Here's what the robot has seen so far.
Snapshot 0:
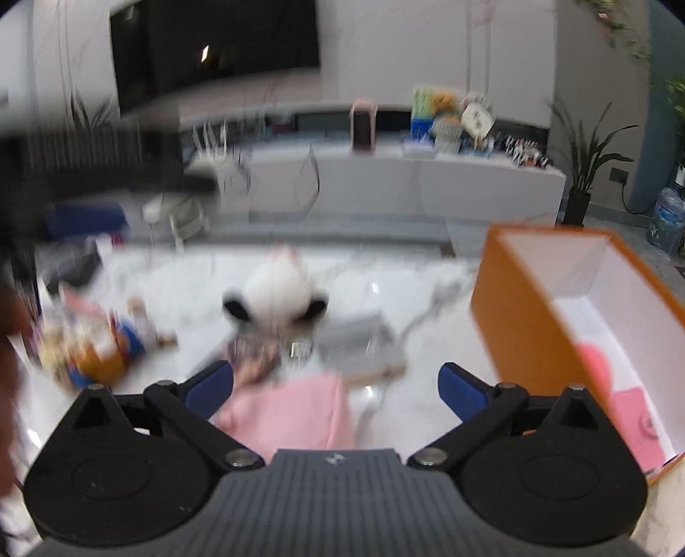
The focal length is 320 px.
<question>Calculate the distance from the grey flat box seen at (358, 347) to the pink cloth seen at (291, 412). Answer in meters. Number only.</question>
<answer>0.114</answer>
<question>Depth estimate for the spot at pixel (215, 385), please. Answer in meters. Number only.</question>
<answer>0.111</answer>
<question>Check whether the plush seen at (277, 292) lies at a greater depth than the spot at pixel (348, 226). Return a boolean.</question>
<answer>False</answer>
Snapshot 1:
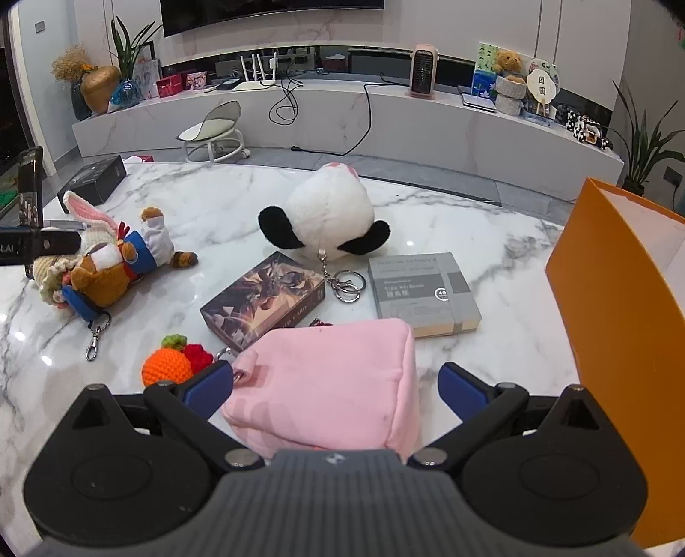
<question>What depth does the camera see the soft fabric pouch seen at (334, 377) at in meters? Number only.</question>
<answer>0.169</answer>
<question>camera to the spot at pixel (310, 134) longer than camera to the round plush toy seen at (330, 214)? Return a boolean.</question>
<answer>True</answer>
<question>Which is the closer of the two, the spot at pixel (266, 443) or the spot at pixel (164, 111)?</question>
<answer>spot at pixel (266, 443)</answer>
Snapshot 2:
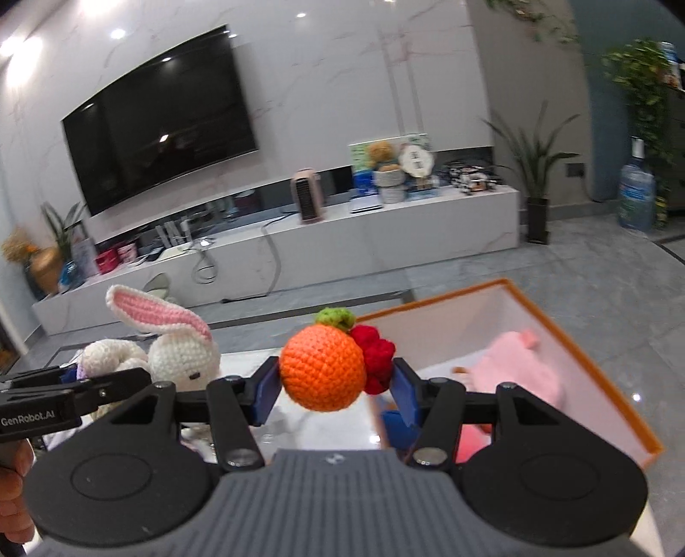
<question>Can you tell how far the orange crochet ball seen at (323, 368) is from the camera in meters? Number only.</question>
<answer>0.119</answer>
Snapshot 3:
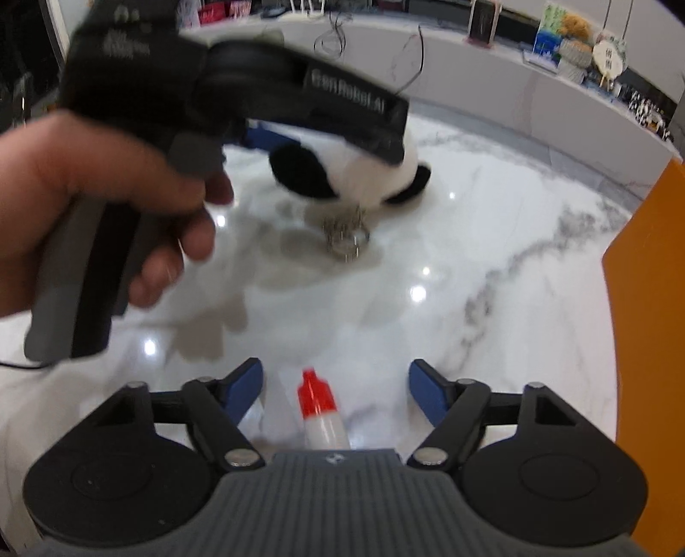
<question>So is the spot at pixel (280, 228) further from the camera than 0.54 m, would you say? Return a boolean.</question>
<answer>False</answer>
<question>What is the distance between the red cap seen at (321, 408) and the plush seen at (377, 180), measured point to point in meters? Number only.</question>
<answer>0.140</answer>
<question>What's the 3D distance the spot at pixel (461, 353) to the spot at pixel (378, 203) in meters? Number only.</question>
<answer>0.124</answer>
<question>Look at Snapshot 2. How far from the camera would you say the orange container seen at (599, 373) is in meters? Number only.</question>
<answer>0.211</answer>
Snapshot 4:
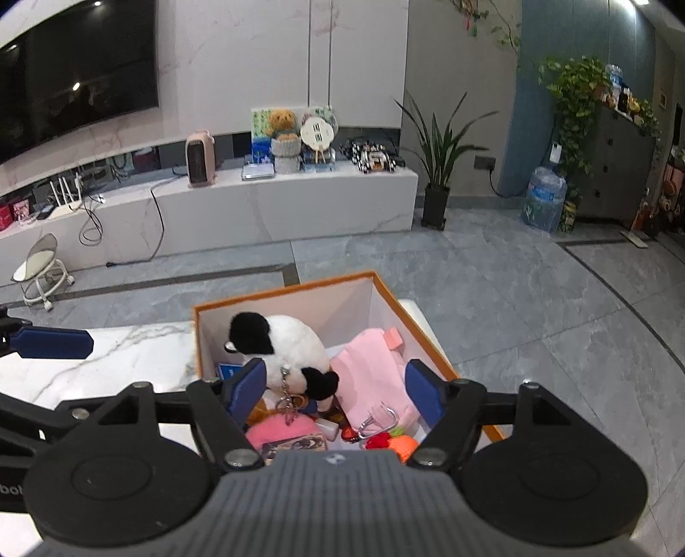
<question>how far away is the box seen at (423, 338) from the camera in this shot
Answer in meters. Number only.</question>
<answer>0.299</answer>
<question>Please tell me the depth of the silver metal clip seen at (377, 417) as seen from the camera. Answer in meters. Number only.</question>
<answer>0.290</answer>
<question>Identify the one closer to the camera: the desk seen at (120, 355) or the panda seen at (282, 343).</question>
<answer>panda</answer>
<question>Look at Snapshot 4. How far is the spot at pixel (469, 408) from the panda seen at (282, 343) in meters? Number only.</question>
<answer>0.209</answer>
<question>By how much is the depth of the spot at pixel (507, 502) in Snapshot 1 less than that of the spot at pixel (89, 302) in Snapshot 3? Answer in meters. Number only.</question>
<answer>0.059</answer>
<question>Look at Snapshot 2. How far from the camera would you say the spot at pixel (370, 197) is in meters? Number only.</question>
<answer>1.562</answer>
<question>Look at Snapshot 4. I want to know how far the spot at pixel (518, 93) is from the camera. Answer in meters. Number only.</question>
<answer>1.473</answer>
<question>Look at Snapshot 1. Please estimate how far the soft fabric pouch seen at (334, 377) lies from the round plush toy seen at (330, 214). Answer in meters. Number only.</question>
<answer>0.141</answer>
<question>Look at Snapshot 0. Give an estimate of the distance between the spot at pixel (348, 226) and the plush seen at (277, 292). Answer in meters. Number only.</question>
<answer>1.127</answer>
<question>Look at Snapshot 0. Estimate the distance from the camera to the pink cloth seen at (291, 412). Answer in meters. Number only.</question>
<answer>0.233</answer>
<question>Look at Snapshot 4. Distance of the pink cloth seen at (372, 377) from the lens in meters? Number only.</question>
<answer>0.325</answer>
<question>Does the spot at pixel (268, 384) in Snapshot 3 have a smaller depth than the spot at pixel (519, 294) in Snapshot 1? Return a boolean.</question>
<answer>True</answer>
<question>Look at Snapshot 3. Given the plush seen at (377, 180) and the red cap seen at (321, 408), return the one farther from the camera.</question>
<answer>plush</answer>
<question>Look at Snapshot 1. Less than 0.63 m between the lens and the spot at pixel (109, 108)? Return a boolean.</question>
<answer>False</answer>
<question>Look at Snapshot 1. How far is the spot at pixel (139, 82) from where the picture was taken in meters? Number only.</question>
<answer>1.443</answer>
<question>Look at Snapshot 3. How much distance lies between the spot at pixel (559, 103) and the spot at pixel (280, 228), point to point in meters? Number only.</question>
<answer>1.255</answer>
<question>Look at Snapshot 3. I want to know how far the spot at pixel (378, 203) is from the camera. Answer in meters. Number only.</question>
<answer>0.234</answer>
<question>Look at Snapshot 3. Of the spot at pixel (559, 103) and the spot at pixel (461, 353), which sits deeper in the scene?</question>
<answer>spot at pixel (559, 103)</answer>
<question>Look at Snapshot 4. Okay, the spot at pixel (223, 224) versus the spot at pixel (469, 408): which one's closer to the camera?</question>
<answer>spot at pixel (469, 408)</answer>
